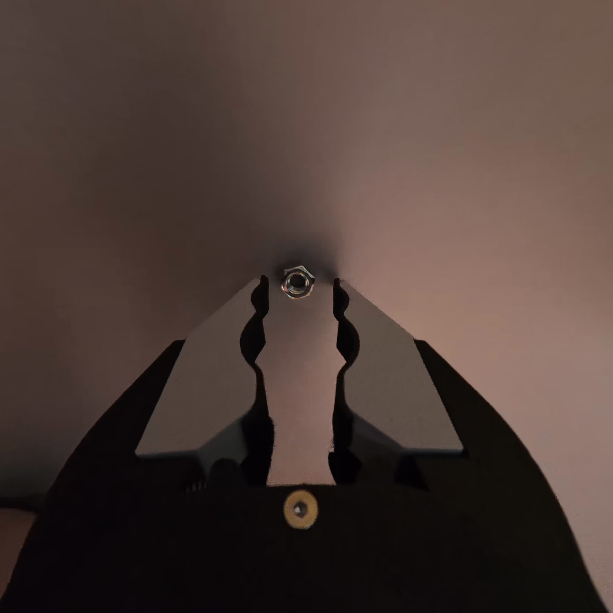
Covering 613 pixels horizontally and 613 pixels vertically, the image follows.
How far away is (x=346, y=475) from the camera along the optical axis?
0.209m

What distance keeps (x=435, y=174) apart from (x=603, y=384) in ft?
0.560

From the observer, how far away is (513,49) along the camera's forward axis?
119 millimetres

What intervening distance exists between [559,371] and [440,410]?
163 millimetres

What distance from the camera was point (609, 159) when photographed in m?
0.134

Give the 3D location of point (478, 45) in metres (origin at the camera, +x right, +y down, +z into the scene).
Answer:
(0.069, -0.105, 0.119)

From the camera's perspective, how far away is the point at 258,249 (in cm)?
15.2

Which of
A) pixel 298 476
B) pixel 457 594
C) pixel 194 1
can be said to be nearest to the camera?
pixel 457 594

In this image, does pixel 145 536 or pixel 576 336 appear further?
pixel 576 336

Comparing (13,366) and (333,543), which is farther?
(13,366)

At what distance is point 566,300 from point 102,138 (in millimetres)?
247

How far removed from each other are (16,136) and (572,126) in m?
0.248

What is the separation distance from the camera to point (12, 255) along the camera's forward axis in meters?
0.153

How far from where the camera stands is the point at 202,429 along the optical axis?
6.7 centimetres

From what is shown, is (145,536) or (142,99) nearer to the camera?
(145,536)

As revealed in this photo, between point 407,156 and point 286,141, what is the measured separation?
0.182 feet

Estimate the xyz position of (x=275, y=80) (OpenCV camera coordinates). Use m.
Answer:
(-0.013, -0.095, 0.124)

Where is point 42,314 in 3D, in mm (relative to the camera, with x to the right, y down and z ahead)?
(-150, 5, 166)

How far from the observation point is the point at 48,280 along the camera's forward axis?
0.519 feet

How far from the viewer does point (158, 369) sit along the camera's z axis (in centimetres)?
8.2

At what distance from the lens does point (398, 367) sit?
83mm

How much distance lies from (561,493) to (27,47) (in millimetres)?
404

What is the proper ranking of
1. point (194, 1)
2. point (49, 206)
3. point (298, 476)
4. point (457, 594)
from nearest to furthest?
point (457, 594) → point (194, 1) → point (49, 206) → point (298, 476)
